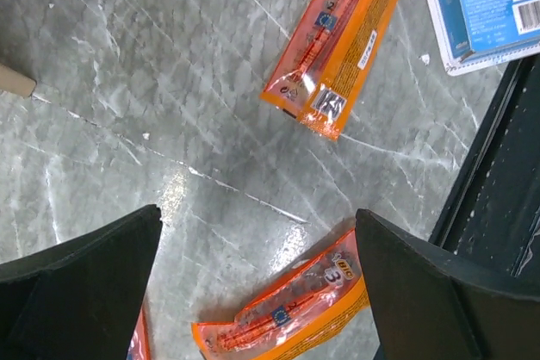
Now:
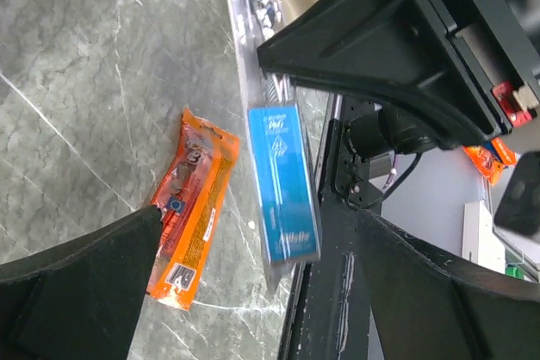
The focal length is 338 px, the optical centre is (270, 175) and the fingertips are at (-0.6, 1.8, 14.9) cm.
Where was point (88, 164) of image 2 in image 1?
out of view
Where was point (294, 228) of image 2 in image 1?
out of view
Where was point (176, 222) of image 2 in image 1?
[326, 41]
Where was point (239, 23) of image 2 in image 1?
out of view
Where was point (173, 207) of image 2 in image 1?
[323, 23]
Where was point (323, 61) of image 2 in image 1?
out of view
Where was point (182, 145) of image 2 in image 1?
out of view
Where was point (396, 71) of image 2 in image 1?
out of view
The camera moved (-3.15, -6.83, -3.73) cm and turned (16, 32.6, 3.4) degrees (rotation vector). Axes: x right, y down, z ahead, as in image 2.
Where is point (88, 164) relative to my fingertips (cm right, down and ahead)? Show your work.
Same point in image 1: out of view, so can't triangulate
Depth by eye ≈ 28.0 cm
Right of the camera ≈ -15.3 cm
Down from the camera ≈ -0.9 cm
Offset = (right, down, depth) − fingertips = (-15.3, -0.9, 28.0) − (-0.6, 1.8, 14.9) = (-14.7, -2.7, 13.1) cm
Between the fingers? no
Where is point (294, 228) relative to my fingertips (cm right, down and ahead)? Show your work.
Same point in image 1: out of view, so can't triangulate
Depth by eye ≈ 14.1 cm
Right of the camera = (x − centre x) × depth ÷ focal length = (294 − 270) × 14.1 ÷ 338 = 1.0 cm
Down from the camera = (y − centre y) × depth ÷ focal length = (228 − 175) × 14.1 ÷ 338 = 2.2 cm
Offset = (right, down, depth) − fingertips = (1.0, 2.2, 14.1) − (-0.6, 1.8, 14.9) = (1.6, 0.4, -0.8) cm
Between the fingers? yes
